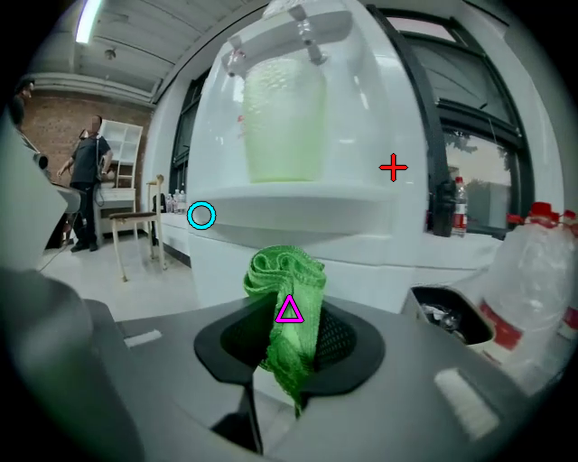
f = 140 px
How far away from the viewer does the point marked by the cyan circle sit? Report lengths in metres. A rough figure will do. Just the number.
0.16
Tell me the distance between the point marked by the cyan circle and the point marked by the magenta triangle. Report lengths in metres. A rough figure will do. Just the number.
0.15
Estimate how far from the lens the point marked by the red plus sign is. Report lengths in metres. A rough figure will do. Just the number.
0.08
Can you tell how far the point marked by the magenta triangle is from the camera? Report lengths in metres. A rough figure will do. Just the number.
0.09
